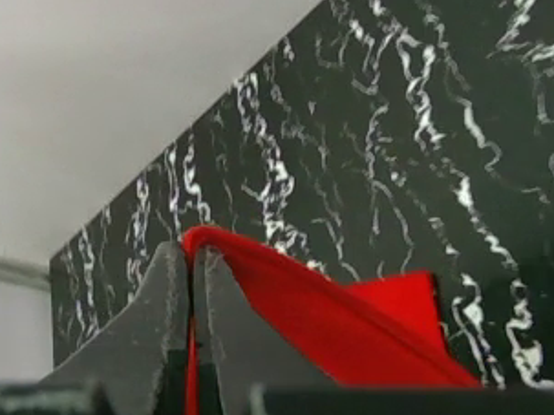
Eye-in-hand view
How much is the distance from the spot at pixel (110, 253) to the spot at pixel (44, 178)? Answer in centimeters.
It comes to 15.2 centimeters.
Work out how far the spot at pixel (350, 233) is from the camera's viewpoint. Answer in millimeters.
About 761 millimeters from the camera.
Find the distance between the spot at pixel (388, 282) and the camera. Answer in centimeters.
70.7 centimeters, roughly.
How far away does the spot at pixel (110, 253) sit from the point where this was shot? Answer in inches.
Around 42.8 inches.
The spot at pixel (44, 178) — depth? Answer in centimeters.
Approximately 104.4 centimeters.
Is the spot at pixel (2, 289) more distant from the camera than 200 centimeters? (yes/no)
no
